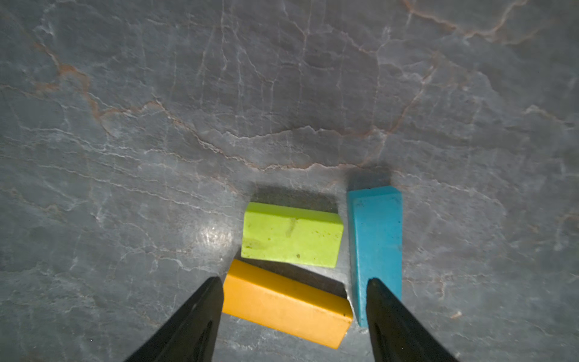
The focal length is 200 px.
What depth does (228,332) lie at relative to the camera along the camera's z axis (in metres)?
0.158

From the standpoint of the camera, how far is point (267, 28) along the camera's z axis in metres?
0.110

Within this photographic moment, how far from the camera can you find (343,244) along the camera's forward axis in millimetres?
143

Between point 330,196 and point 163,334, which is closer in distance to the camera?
point 163,334

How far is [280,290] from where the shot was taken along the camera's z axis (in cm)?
13.5

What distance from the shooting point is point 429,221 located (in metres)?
0.138

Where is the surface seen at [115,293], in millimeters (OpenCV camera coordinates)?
(-128, 80, 147)

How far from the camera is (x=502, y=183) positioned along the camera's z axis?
132mm

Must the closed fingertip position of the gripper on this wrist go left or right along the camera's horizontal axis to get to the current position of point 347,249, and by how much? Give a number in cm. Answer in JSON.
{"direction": "right", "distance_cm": 4.0}

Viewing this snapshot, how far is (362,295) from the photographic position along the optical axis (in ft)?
0.444

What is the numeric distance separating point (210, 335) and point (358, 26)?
0.526 feet

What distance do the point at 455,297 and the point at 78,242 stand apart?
0.273 metres

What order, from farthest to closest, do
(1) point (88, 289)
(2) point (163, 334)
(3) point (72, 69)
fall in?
(1) point (88, 289), (3) point (72, 69), (2) point (163, 334)

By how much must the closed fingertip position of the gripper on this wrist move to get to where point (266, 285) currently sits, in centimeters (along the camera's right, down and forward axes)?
(-1.7, 1.7, 3.8)

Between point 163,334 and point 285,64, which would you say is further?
point 285,64

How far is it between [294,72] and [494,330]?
0.239 metres

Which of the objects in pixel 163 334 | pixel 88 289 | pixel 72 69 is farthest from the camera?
pixel 88 289

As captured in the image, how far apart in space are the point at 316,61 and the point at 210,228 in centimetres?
11.9

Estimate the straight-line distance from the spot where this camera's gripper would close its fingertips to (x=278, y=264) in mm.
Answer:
52

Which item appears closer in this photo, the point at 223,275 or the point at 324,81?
the point at 324,81

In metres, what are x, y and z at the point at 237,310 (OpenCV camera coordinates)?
(-0.036, 0.084, 0.135)

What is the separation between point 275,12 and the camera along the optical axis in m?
0.108

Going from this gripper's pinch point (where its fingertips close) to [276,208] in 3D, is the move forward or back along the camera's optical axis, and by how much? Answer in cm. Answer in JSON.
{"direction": "forward", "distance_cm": 3.1}

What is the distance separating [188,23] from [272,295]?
15.9 centimetres

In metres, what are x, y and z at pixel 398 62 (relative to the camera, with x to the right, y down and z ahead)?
(0.061, -0.060, 0.115)

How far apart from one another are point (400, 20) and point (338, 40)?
35mm

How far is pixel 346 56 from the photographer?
0.114m
